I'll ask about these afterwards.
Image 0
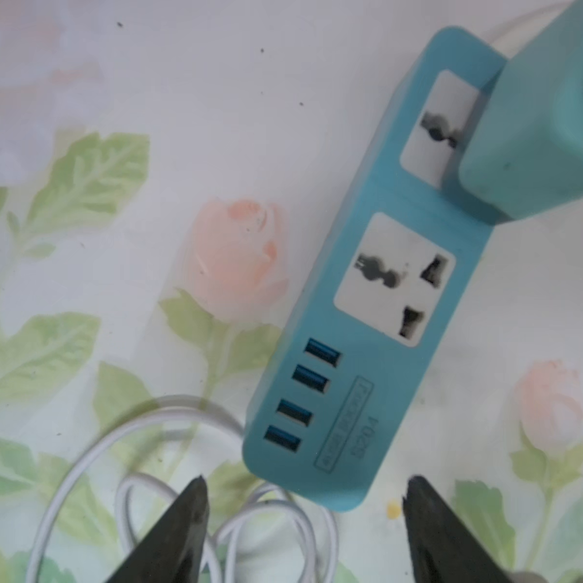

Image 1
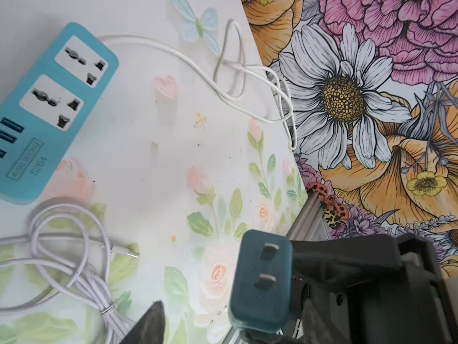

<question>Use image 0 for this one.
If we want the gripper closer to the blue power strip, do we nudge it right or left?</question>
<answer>right</answer>
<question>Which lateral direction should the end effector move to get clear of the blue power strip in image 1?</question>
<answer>right</answer>
